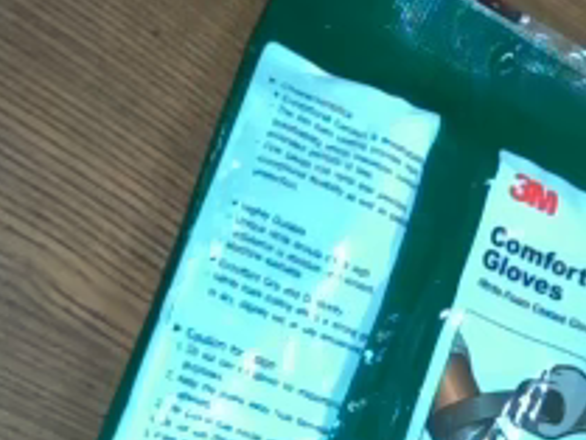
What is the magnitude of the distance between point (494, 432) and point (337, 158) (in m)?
0.083

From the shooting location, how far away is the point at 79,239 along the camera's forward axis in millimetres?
228

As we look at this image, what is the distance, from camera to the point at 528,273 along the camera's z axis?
24.6cm

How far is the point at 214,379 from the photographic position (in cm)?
22.2

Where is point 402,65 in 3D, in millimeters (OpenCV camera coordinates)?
(31, -43, 251)

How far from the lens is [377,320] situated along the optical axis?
0.232 meters

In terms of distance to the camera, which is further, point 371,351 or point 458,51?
point 458,51

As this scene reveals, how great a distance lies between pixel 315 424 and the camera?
0.740ft

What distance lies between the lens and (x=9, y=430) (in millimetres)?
219

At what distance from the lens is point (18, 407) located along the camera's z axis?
220 mm

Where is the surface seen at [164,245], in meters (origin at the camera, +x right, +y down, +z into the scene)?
(-0.032, 0.006, 0.234)

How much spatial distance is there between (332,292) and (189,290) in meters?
0.035

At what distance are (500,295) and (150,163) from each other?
99 mm

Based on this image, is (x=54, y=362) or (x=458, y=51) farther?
(x=458, y=51)

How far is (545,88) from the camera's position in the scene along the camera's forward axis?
0.874 feet

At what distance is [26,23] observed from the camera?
0.757 ft

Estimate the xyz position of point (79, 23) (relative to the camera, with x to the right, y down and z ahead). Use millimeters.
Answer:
(-53, -49, 234)

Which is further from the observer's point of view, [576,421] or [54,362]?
[576,421]

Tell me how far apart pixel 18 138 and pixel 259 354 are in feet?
0.258

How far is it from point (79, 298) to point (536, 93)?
0.141 meters

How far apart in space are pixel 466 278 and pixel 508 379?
30 millimetres
